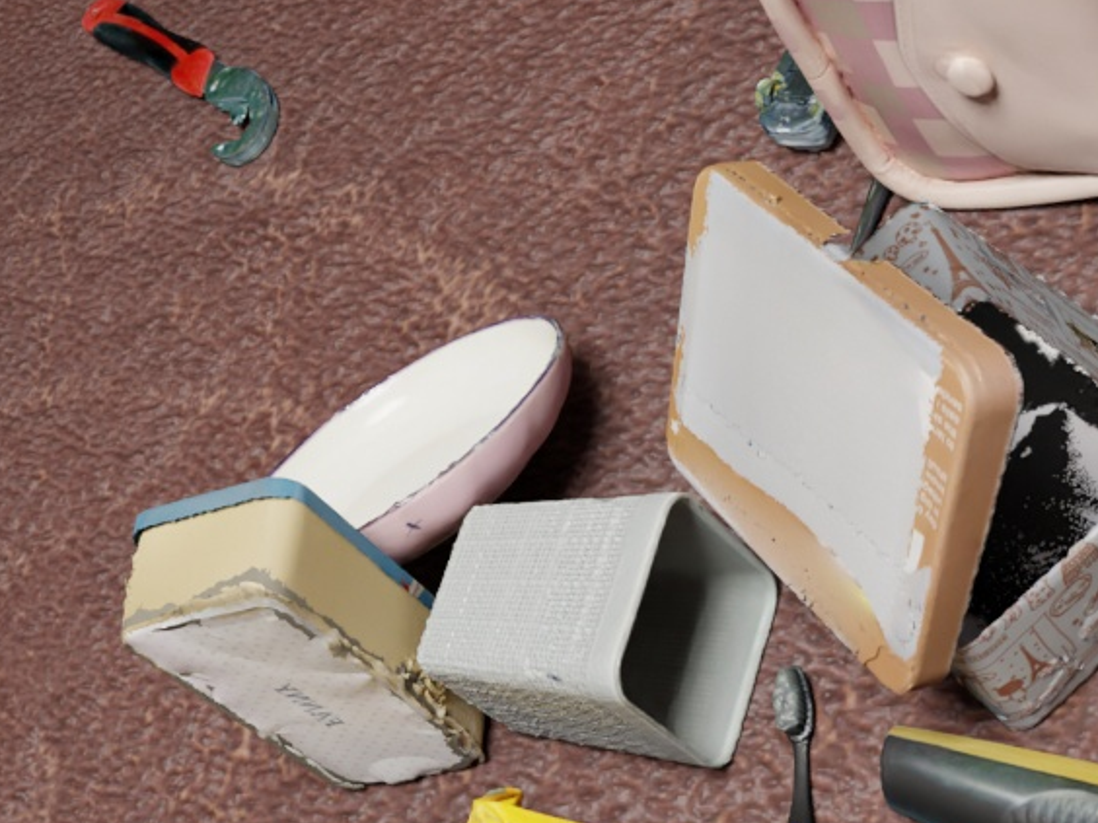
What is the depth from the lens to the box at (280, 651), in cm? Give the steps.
Opposite edges: (137, 518), (484, 753)
Actual size parallel to the image plane ≈ 17.7 cm
Size in pixels = √((484 − 137)² + (753 − 518)²) = 419 px
Focal length ≈ 1790 px
Distance from the camera = focal length × actual size ÷ size in pixels = 1790 × 17.7 ÷ 419 = 75.6 cm
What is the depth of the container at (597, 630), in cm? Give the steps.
Opposite edges: (425, 627), (771, 627)
Actual size parallel to the image plane ≈ 14.4 cm
Size in pixels = 771 − 425 = 346 px
Distance from the camera = focal length × actual size ÷ size in pixels = 1790 × 14.4 ÷ 346 = 74.5 cm
